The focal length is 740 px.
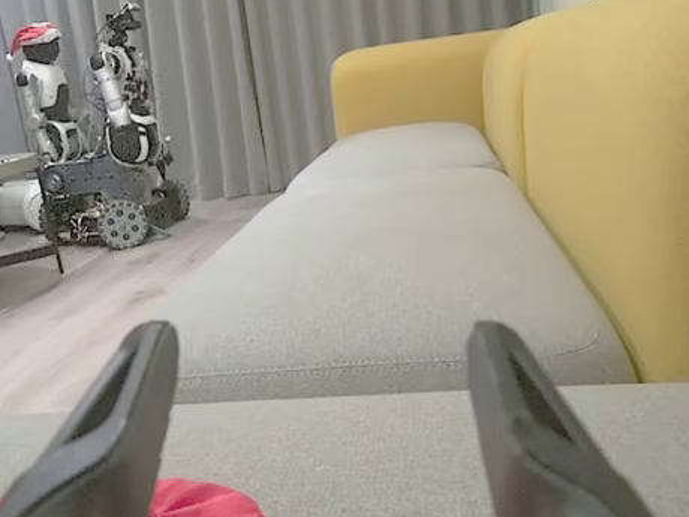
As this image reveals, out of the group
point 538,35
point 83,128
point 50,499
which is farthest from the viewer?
point 83,128

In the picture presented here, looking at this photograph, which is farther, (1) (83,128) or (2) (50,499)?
(1) (83,128)

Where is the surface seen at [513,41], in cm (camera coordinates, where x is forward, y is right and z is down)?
(199.5, 44.5, -57.4)

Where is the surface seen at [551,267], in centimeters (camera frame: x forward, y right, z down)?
(91.8, 25.4, 1.2)

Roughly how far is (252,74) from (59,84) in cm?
98.8

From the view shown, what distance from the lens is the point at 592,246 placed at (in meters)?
0.938

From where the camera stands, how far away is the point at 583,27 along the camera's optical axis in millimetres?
1047

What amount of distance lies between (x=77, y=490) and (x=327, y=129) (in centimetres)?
391.7

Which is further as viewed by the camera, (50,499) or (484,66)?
(484,66)

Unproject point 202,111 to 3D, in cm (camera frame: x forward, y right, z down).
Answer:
(398.1, -76.3, -78.9)

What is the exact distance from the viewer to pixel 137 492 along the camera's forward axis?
0.281 ft

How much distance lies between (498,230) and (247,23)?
309.1 centimetres

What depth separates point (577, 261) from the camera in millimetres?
1046

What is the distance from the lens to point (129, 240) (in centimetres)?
304.7

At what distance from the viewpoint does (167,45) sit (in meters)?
3.916

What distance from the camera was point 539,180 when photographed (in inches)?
56.53

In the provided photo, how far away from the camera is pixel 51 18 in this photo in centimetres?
395.4

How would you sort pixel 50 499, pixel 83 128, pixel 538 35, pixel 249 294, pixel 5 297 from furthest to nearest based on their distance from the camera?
pixel 83 128 > pixel 5 297 > pixel 538 35 > pixel 249 294 > pixel 50 499

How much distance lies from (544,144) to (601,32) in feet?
1.378

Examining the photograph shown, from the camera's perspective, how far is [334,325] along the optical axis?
77.0 cm

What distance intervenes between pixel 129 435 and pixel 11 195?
12.867ft

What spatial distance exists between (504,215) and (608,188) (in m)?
0.317

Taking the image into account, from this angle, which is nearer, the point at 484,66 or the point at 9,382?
the point at 9,382
